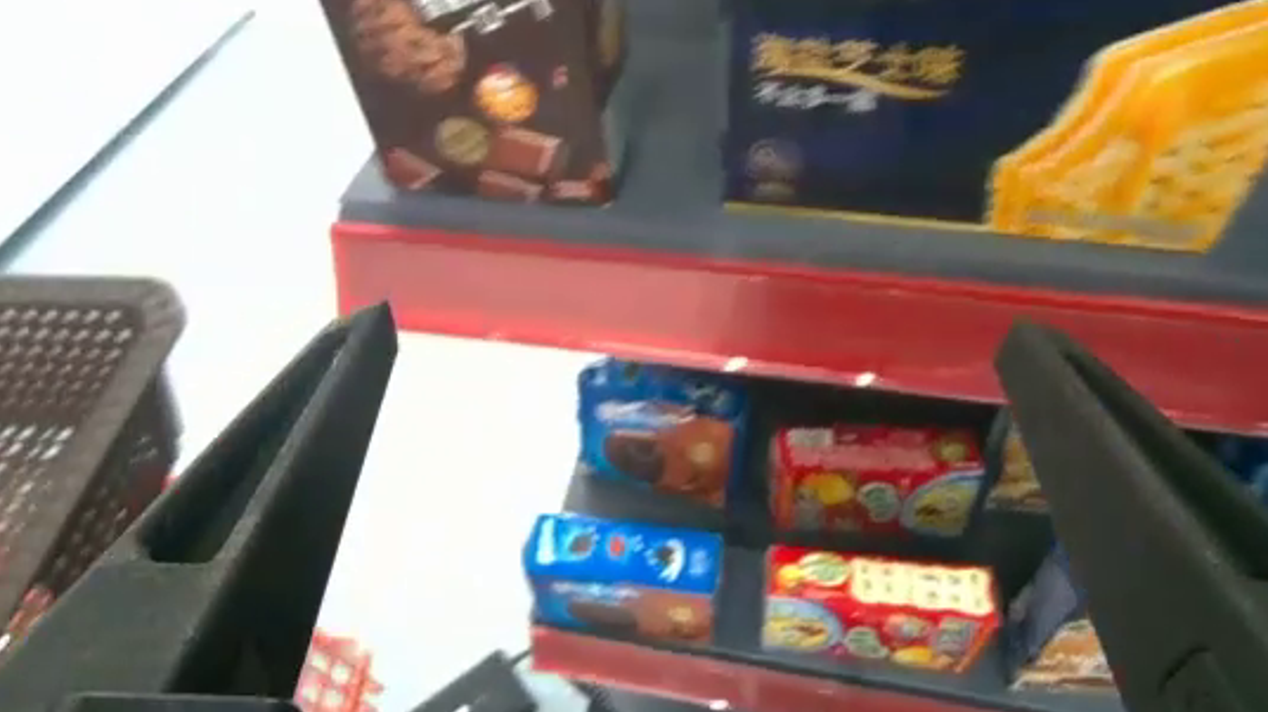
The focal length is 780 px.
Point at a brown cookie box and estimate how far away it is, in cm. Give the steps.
Position in the image: (479, 65)
Opposite edges: (348, 75), (611, 75)
Span in the image = 611 - 348 = 263 px
Actual span ~ 8.8 cm
Distance = focal length * actual span / span in the image = 780 * 8.8 / 263 = 26.1 cm
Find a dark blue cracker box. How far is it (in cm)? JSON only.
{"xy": [1034, 88], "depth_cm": 22.0}
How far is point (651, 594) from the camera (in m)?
0.53
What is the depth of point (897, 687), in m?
0.54
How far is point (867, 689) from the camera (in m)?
0.55
